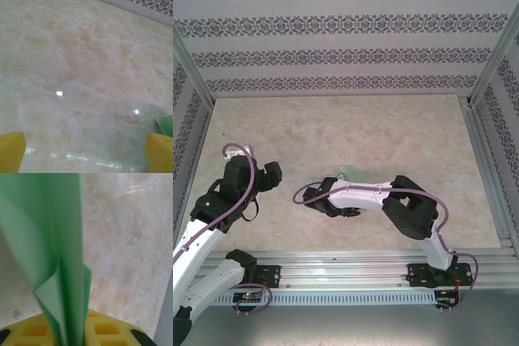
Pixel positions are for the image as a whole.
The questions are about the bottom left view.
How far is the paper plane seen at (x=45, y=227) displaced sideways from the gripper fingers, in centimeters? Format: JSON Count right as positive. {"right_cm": -1.9}
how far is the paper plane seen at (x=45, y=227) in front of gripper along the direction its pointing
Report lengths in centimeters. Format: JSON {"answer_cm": 3.9}
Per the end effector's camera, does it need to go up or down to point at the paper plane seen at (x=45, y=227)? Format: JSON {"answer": "up"}
